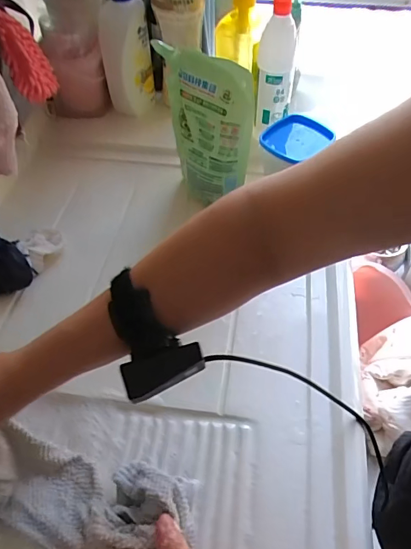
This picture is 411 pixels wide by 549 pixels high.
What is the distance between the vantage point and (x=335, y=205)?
285mm

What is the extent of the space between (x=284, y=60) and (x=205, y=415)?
1.849 feet

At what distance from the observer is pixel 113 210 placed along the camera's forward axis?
77.4 cm

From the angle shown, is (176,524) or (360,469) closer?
(176,524)

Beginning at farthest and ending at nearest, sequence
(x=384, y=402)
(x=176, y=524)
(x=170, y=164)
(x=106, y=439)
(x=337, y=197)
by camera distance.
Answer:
1. (x=384, y=402)
2. (x=170, y=164)
3. (x=106, y=439)
4. (x=176, y=524)
5. (x=337, y=197)

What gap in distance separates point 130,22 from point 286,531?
744mm

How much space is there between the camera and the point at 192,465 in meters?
0.452

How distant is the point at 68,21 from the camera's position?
2.373 ft

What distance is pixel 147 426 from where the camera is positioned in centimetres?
47.4

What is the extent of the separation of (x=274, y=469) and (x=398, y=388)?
930 millimetres

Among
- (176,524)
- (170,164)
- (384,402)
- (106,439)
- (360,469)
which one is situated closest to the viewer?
(176,524)

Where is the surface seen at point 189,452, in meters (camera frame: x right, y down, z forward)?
(-0.016, 0.191, 0.459)

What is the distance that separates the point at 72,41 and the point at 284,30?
34.3cm

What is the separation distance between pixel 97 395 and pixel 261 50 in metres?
0.558

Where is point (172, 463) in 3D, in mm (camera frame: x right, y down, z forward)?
(-35, 201, 454)

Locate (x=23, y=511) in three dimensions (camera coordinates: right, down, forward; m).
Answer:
(-0.174, 0.227, 0.417)

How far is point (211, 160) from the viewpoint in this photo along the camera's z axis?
0.606 metres

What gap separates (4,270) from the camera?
55.3 centimetres

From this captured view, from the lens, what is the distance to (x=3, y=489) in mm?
426

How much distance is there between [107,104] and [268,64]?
0.301m

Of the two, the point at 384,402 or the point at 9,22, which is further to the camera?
the point at 384,402

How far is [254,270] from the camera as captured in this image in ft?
1.100

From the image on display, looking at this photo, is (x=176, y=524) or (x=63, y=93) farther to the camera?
(x=63, y=93)
